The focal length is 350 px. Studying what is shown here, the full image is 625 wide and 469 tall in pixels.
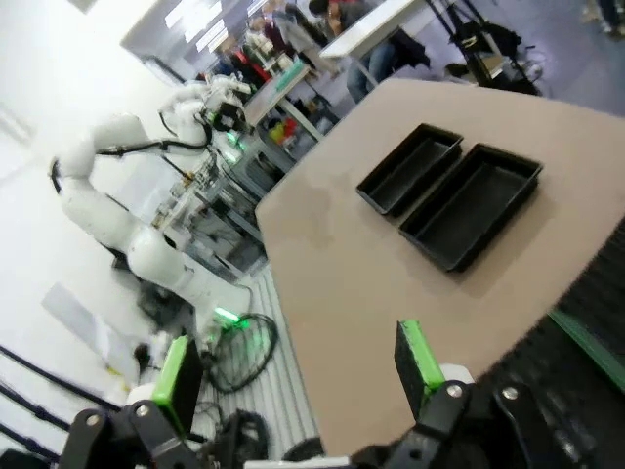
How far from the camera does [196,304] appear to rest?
0.968m

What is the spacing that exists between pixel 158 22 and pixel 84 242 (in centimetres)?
292.2

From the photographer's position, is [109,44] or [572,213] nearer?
[572,213]

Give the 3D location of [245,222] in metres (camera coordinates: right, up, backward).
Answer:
(-0.534, 0.158, -2.747)

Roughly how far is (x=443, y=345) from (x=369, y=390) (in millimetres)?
108

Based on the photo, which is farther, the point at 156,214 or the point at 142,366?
the point at 156,214

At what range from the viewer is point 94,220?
802mm

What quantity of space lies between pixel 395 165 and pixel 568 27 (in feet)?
8.358

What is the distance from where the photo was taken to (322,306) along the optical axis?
0.575 metres

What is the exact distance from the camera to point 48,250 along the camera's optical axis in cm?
276.0

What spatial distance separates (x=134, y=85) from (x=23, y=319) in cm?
275.9

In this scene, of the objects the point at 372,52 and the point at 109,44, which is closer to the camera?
the point at 372,52

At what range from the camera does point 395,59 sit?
247.8 centimetres

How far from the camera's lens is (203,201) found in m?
2.802

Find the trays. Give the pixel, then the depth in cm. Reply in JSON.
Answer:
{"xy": [444, 191], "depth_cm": 49.9}

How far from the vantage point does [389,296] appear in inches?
19.06

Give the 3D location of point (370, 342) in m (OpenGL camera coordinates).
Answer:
(0.076, -0.133, -0.456)

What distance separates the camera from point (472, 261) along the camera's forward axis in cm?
41.0
